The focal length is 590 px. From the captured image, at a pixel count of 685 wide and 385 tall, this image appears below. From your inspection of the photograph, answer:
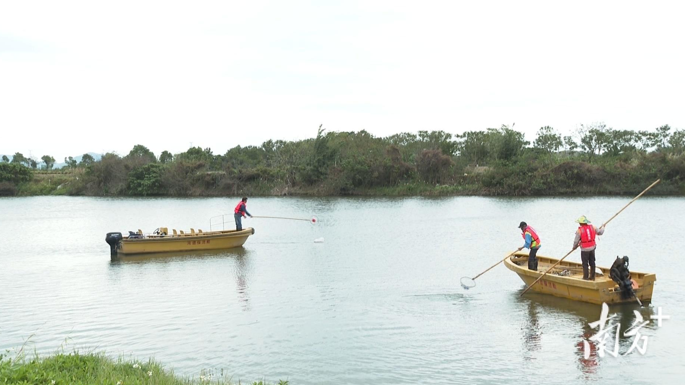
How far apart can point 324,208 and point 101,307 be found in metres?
32.5

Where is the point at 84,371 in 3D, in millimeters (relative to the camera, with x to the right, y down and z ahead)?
(-3687, 2559, 8462)

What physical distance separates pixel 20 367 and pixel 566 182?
57.8 metres

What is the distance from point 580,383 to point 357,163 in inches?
2213

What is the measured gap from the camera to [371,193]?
211 ft

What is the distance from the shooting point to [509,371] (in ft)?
32.9

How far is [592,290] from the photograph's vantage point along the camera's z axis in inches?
542

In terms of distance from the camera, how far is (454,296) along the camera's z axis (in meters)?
15.5

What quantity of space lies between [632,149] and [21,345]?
2897 inches

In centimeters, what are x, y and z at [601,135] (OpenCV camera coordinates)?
(3257, -714, 7399)

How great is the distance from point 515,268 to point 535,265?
0.61 m

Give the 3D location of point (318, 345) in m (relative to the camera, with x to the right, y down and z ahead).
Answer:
(-0.48, 2.99, 11.55)

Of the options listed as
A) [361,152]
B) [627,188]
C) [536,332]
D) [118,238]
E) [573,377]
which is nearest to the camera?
[573,377]

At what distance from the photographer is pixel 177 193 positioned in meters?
70.5

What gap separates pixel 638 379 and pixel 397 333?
178 inches

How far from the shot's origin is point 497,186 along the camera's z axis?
59988mm

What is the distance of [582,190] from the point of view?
5834 cm

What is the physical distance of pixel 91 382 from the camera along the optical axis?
25.2ft

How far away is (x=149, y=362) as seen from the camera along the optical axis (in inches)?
375

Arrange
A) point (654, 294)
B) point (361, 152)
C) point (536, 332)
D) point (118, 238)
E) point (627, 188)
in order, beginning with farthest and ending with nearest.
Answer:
point (361, 152) > point (627, 188) > point (118, 238) > point (654, 294) > point (536, 332)

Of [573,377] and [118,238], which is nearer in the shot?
[573,377]
